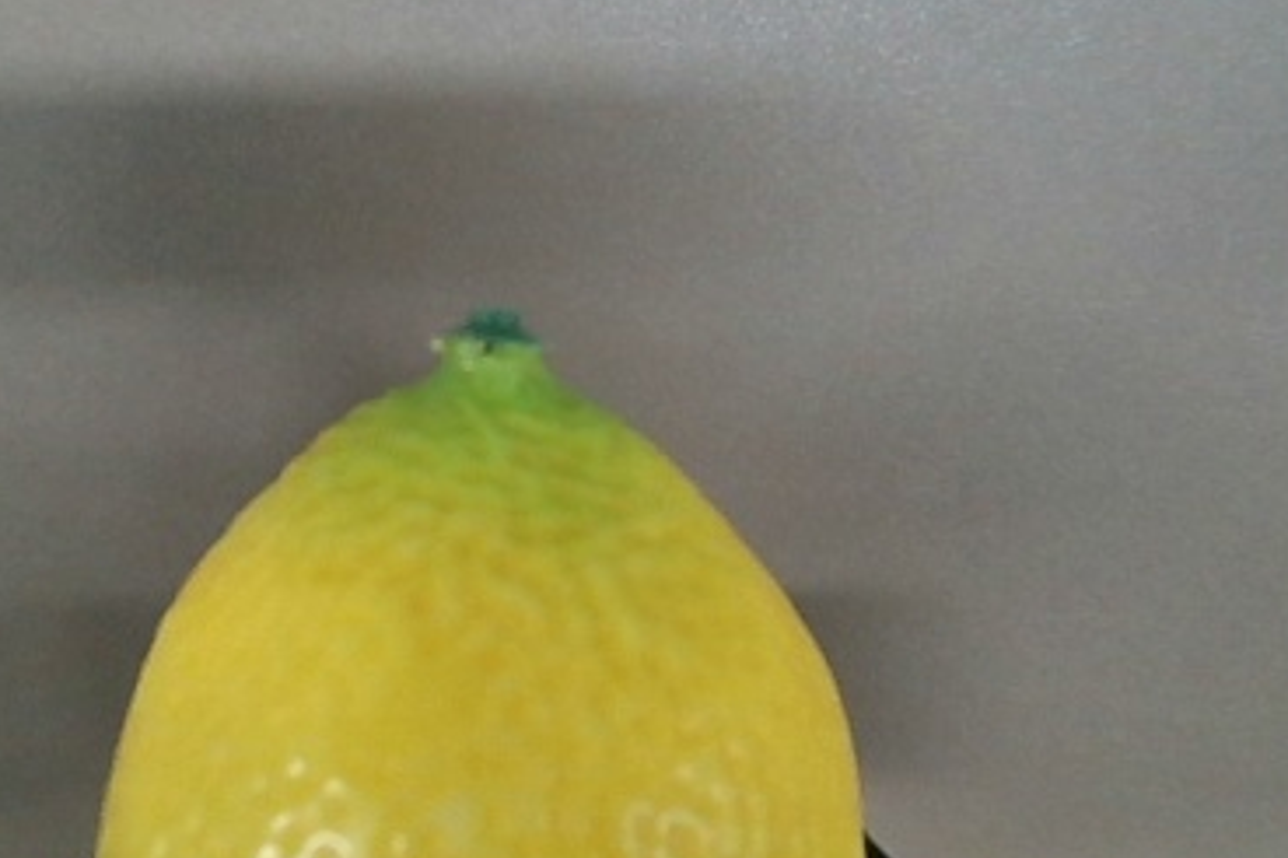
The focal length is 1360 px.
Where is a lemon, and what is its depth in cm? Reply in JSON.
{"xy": [484, 803], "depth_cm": 9.2}
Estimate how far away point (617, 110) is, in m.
0.187
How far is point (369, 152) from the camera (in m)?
0.188
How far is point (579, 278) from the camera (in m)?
0.191
